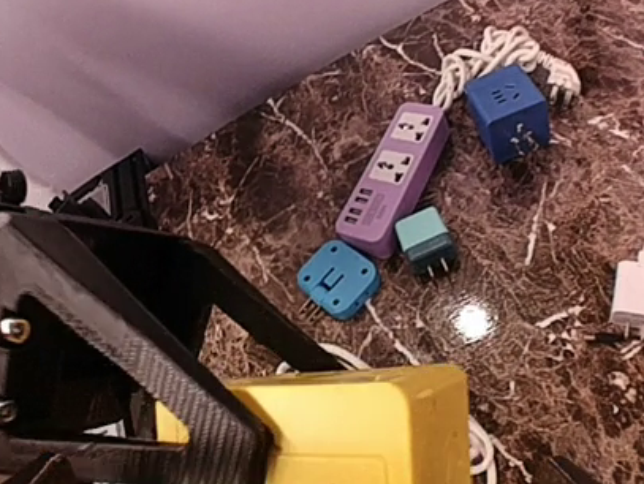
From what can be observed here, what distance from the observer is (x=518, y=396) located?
14.86 inches

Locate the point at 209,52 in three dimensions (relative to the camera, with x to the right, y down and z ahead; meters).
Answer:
(-0.140, -0.236, 0.641)

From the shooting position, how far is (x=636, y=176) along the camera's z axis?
0.424m

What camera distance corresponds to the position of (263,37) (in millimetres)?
650

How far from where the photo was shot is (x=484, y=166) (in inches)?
19.40

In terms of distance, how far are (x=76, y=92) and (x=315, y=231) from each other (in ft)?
1.168

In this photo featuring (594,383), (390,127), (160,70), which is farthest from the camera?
(160,70)

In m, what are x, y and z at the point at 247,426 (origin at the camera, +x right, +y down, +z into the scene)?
(-0.014, 0.036, 0.100)

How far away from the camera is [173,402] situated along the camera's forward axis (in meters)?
0.103

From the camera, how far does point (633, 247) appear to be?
397mm

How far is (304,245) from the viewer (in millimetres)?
525

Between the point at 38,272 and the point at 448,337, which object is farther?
the point at 448,337

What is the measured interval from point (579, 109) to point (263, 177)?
0.344 meters

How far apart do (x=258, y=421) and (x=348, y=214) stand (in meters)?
0.390

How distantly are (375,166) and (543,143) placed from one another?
0.530 feet

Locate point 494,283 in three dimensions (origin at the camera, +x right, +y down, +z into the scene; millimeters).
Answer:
(142, 35, 432)

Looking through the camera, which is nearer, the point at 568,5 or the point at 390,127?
the point at 390,127

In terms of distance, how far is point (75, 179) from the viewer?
697mm

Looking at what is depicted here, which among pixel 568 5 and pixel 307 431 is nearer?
pixel 307 431

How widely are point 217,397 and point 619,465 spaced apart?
342mm

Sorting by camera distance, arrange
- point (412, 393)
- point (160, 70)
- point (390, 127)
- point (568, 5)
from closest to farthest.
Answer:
point (412, 393) → point (390, 127) → point (568, 5) → point (160, 70)

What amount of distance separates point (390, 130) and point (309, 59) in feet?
0.781

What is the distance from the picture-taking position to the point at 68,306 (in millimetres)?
107
